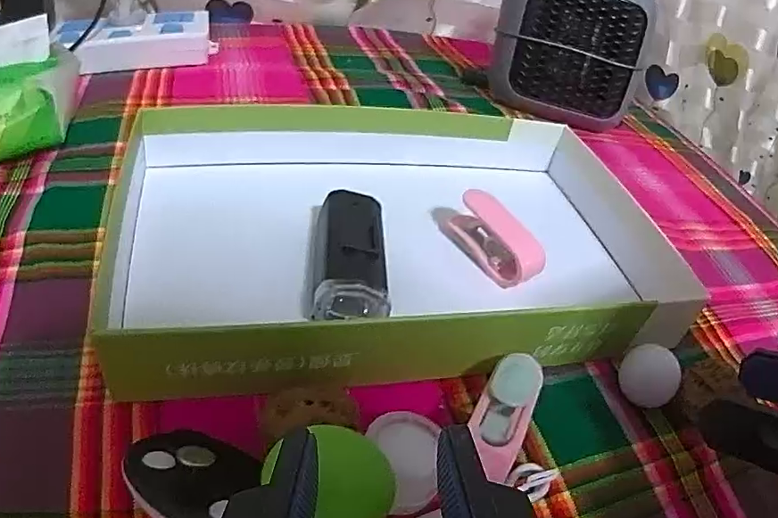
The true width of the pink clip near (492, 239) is 2.7 centimeters.
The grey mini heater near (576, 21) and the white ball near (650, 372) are 28.1 centimeters apart.
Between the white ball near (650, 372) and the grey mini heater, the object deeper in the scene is the grey mini heater.
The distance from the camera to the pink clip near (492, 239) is 24.6 centimeters.
